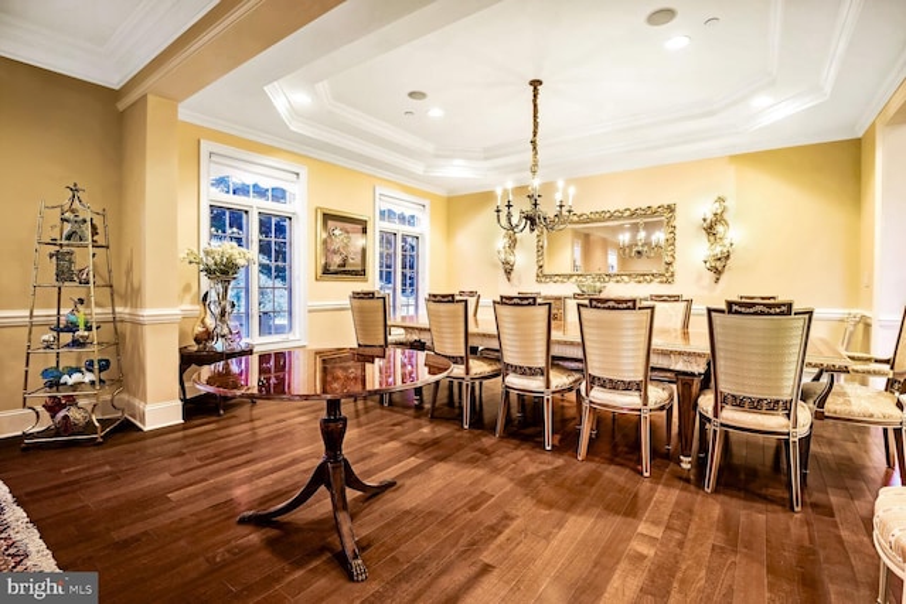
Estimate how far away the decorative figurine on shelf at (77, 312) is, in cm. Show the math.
Edge pixels: (78, 297), (78, 330)
Real size ~ 23.7 cm
Apparent size = 330 - 297 = 33 px
Focal length ~ 420 px
Distance from the camera = focal length * real size / apparent size = 420 * 23.7 / 33 = 301.6 cm
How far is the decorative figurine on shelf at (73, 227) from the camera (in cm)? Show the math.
Edge pixels: (74, 212), (74, 242)
Real size ~ 21.9 cm
Apparent size = 242 - 212 = 30 px
Distance from the camera = focal length * real size / apparent size = 420 * 21.9 / 30 = 306.6 cm
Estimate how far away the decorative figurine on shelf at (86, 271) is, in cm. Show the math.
Edge pixels: (92, 253), (90, 283)
Real size ~ 22.8 cm
Apparent size = sqrt((92 - 90)**2 + (283 - 253)**2) = 30 px
Distance from the camera = focal length * real size / apparent size = 420 * 22.8 / 30 = 319.2 cm
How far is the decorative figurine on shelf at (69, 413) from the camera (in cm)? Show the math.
Edge pixels: (47, 413), (89, 414)
Real size ~ 30.3 cm
Apparent size = sqrt((89 - 47)**2 + (414 - 413)**2) = 42 px
Distance from the camera = focal length * real size / apparent size = 420 * 30.3 / 42 = 303.0 cm
